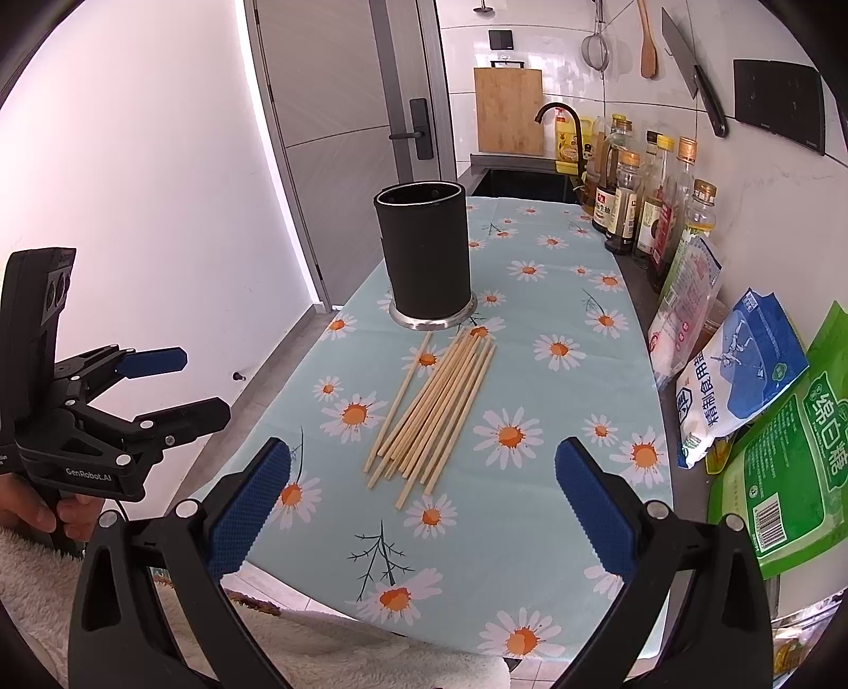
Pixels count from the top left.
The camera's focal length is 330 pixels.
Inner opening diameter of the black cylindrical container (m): 0.098
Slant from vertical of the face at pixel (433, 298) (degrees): 1
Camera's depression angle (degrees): 41
